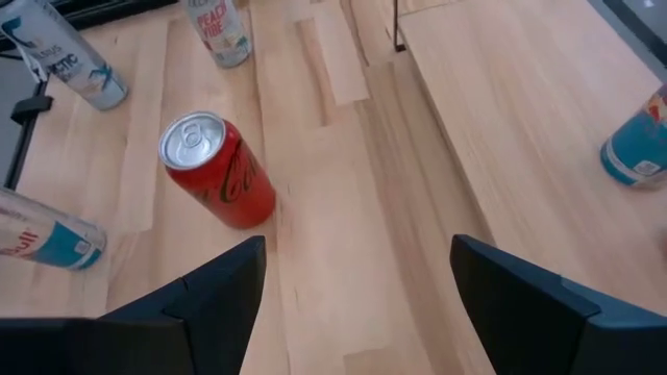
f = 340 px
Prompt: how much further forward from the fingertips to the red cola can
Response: Still 0.147 meters.

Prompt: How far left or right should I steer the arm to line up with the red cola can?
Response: 0.099 meters left to line up with the red cola can.

